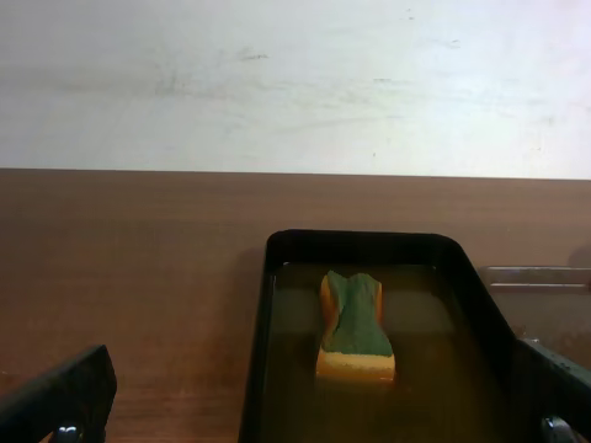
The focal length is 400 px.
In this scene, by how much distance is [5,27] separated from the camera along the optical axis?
1.740 ft

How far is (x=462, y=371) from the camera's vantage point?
301 millimetres

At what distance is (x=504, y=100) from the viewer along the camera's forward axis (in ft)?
1.911

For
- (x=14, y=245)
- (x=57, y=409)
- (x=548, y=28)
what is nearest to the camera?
(x=57, y=409)

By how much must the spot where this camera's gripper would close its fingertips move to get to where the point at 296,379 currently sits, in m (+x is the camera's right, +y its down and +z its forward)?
(-0.003, 0.081, 0.196)

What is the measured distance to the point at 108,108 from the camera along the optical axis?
0.582 m

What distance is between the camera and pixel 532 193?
59.6 centimetres

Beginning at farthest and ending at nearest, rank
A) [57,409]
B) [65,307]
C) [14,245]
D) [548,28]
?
1. [548,28]
2. [14,245]
3. [65,307]
4. [57,409]

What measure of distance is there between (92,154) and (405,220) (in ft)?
1.541

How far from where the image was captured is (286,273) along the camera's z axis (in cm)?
40.1

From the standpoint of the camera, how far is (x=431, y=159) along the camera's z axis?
0.627 metres

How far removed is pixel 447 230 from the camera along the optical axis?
49.0 cm

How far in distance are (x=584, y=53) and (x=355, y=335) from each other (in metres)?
0.556

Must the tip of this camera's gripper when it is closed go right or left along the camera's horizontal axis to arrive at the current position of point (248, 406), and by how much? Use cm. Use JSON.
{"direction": "left", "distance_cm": 3.3}

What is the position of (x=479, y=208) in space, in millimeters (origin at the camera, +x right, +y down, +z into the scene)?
(256, -18, 544)

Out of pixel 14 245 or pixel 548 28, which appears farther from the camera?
pixel 548 28

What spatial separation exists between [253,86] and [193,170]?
0.524 ft

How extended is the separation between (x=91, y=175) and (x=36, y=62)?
163 millimetres

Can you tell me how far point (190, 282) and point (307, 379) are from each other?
0.158 meters

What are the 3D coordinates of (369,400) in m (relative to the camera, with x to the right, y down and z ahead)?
(0.052, 0.126, 0.277)

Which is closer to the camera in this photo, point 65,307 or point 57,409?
point 57,409

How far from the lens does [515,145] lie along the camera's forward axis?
618 millimetres

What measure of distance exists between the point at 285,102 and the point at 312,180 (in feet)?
0.394

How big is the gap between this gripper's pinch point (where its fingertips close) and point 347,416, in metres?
0.200

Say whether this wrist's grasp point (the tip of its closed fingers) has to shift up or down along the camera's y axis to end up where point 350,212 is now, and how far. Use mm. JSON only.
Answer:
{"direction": "up", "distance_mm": 46}

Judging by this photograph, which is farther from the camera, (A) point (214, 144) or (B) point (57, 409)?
(A) point (214, 144)

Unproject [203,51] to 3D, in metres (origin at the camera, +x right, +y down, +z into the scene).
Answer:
(-0.124, -0.231, 0.546)
